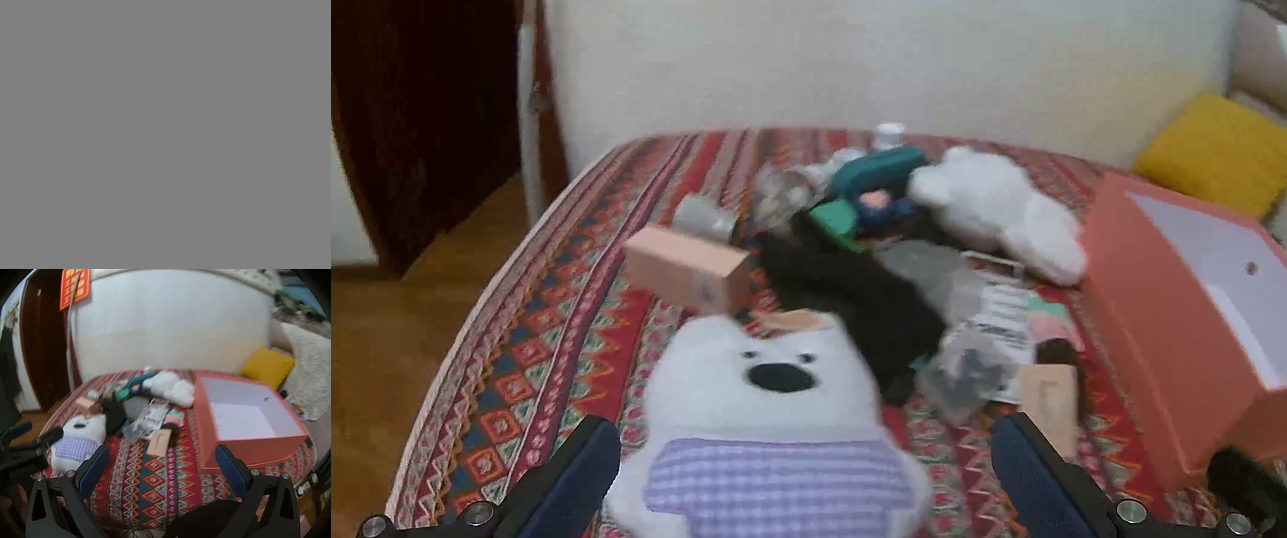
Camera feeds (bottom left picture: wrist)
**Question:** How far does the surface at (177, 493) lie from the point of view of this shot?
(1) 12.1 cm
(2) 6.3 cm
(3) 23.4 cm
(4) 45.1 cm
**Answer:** 3

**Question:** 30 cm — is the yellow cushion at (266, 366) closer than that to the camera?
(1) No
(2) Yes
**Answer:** 1

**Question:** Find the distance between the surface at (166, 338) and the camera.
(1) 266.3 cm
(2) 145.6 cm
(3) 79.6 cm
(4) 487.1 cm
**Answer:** 3

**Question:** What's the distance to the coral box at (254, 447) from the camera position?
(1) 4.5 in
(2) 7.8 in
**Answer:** 2

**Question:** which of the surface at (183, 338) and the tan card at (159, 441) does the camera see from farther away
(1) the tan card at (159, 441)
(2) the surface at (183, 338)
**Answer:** 2

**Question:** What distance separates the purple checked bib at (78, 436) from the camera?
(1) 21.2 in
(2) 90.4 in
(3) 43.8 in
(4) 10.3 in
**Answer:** 4

